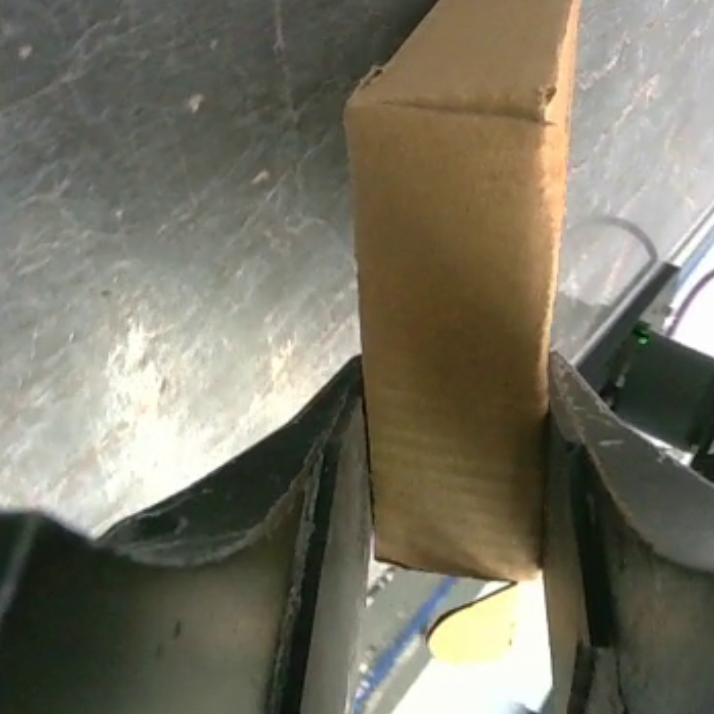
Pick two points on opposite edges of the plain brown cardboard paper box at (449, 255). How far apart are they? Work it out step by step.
Actual size: about 2.6 cm
Edges: (357, 249), (556, 263)
Apparent size = sqrt((556 - 357)^2 + (263 - 249)^2) = 199 px
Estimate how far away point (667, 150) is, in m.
0.463
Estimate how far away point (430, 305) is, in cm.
10.6
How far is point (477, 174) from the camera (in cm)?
9.8
